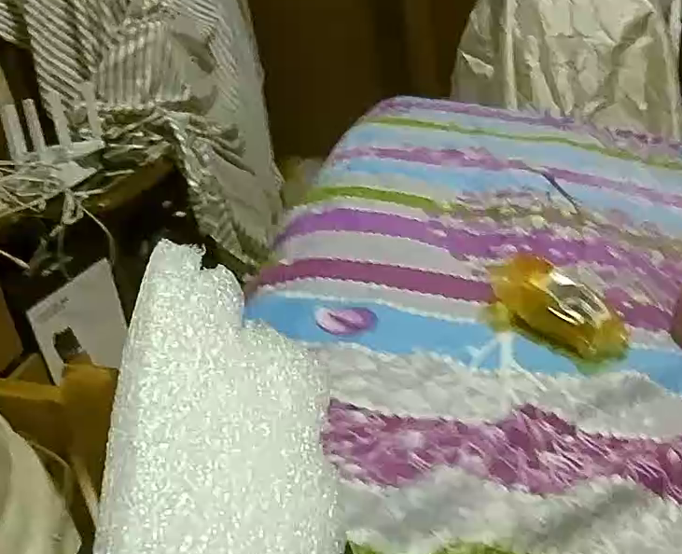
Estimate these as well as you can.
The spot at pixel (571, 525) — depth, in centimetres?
It's 22.8 centimetres away.

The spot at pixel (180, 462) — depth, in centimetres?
It's 9.2 centimetres away.

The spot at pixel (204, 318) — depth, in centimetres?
It's 12.1 centimetres away.

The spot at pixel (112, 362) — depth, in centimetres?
It's 108.1 centimetres away.

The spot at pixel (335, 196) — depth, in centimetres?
It's 64.4 centimetres away.

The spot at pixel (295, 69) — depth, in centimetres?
It's 257.4 centimetres away.

